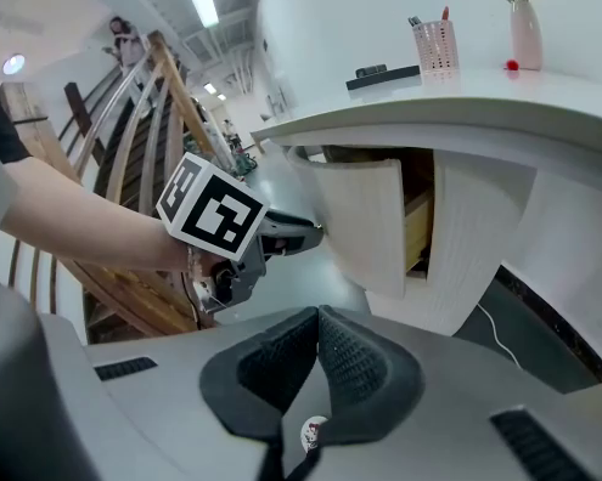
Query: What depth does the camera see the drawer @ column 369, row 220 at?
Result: 15.3 cm
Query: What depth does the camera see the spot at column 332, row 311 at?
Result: 10.0 cm
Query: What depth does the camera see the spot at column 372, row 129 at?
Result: 6.8 cm
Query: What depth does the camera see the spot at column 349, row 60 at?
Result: 69.8 cm
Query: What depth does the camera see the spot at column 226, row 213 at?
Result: 13.7 cm
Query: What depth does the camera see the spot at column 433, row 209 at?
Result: 19.3 cm
